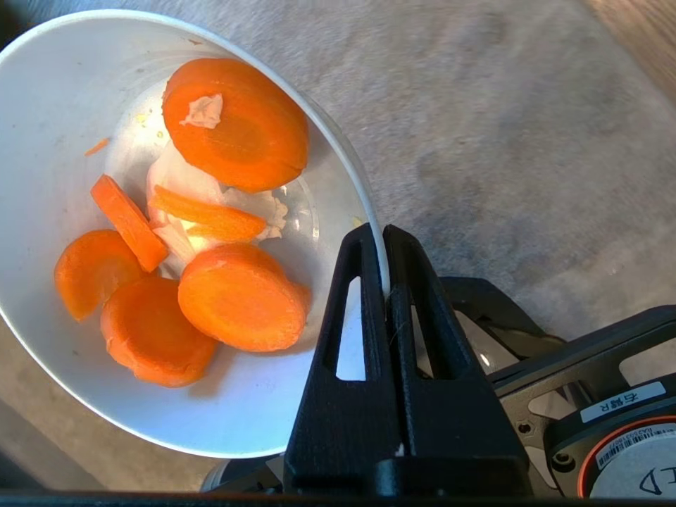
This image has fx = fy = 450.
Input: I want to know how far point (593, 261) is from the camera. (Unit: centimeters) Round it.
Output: 72 cm
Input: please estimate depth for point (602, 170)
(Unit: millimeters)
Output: 663 mm
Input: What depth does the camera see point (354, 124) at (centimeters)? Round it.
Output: 72 cm
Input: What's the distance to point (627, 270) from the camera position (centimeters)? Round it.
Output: 71 cm
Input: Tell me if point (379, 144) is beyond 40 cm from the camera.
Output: yes
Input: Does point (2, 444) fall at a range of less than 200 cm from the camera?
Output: yes
